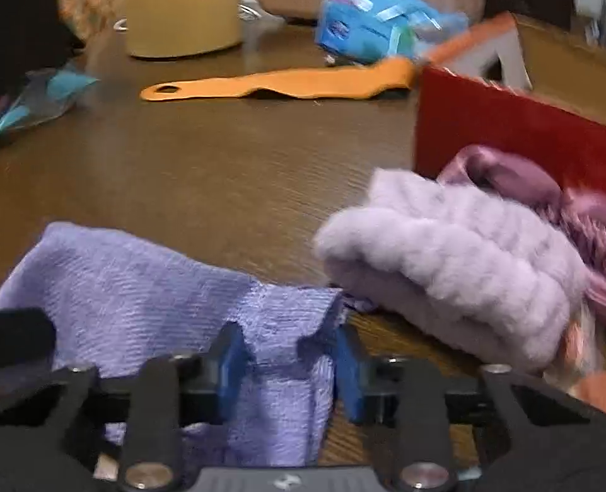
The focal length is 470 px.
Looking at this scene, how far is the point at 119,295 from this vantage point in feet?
0.488

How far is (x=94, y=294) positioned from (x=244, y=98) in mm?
265

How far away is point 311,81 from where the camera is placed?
0.395m

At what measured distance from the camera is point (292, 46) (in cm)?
50.0

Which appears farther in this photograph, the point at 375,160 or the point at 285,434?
the point at 375,160

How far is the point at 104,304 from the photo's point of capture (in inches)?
5.85

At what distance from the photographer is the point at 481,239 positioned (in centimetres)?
16.0

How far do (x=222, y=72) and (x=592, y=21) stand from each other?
453.4 centimetres

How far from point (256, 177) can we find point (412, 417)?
21.7cm

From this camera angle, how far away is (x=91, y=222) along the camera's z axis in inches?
9.57

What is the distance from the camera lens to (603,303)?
0.166 meters

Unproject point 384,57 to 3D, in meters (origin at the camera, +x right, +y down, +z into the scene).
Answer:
(0.081, -0.184, 0.430)

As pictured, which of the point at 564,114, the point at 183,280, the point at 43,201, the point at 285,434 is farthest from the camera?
the point at 43,201

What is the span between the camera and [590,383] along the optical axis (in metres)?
0.128

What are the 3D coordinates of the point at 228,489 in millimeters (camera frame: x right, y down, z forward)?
(-9, 31, 54)

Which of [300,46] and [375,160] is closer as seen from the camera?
[375,160]

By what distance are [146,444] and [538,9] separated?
193.26 inches
